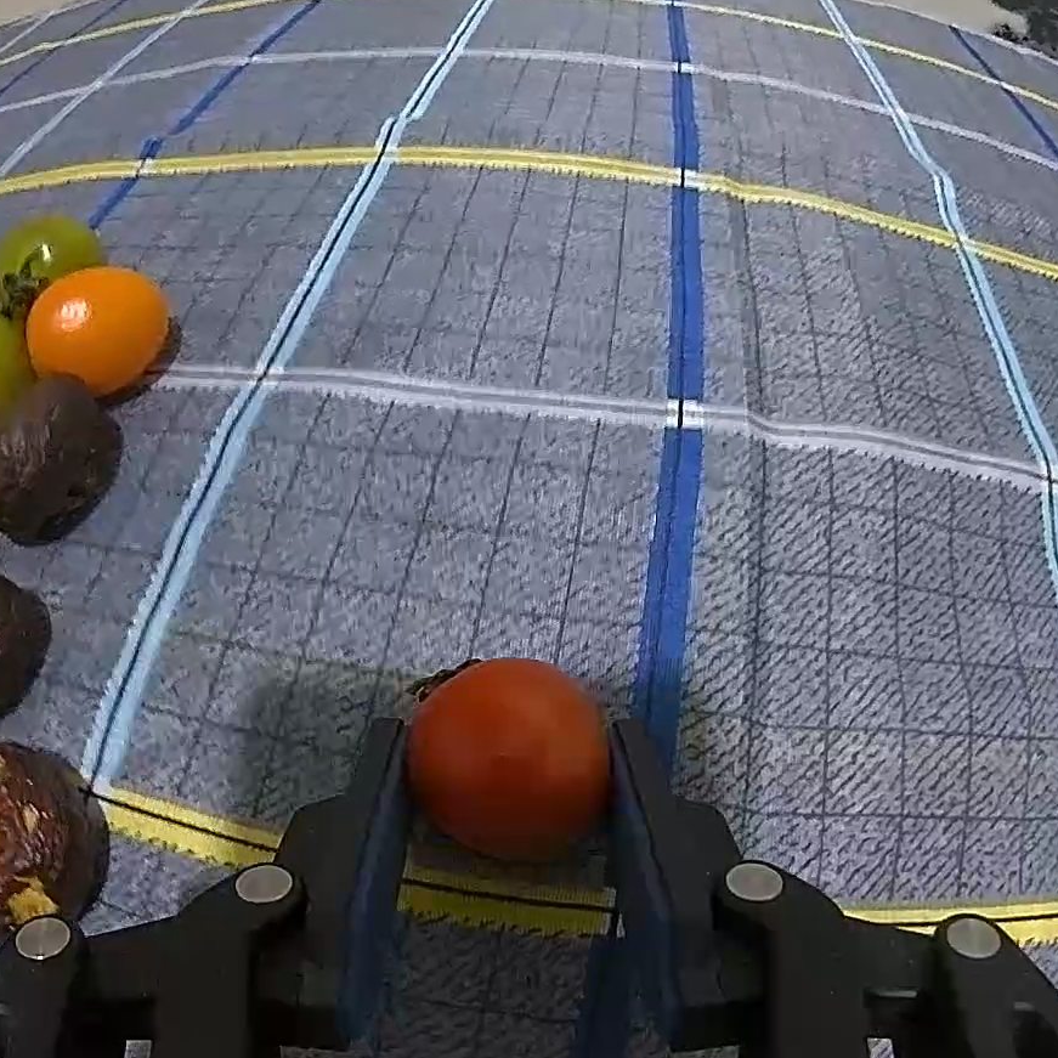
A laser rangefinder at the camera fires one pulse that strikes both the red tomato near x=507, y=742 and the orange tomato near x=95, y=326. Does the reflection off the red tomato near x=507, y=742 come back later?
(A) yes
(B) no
(B) no

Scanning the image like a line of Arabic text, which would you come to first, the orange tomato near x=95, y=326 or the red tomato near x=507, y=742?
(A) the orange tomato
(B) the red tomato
(B) the red tomato

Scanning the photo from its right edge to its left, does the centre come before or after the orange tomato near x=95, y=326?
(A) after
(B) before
(B) before

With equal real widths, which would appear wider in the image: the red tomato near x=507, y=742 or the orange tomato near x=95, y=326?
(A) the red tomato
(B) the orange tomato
(A) the red tomato

